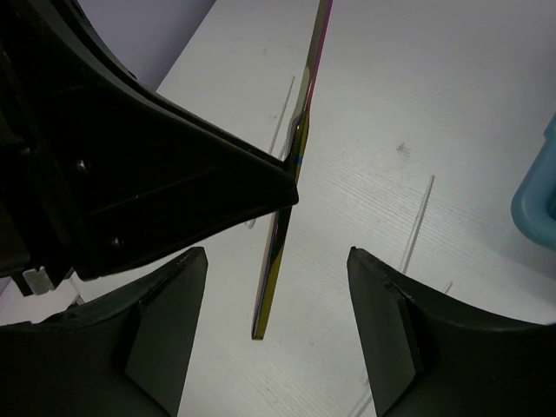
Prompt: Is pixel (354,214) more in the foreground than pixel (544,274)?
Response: No

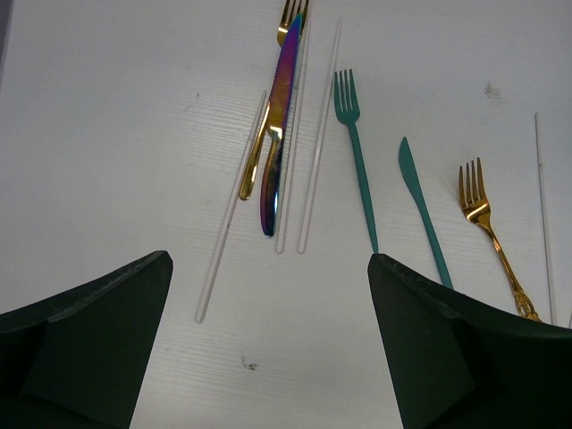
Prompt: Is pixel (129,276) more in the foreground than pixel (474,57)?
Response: Yes

